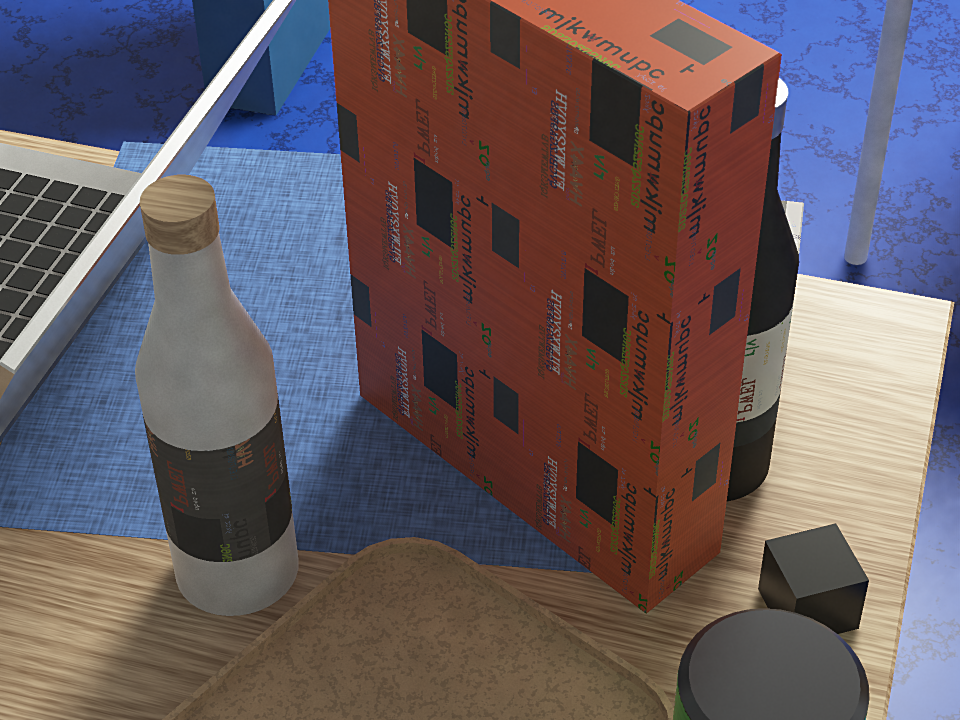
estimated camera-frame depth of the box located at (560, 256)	0.77 meters.
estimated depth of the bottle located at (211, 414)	0.78 meters.
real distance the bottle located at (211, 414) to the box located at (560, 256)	0.16 meters.
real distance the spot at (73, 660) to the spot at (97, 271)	0.18 meters.
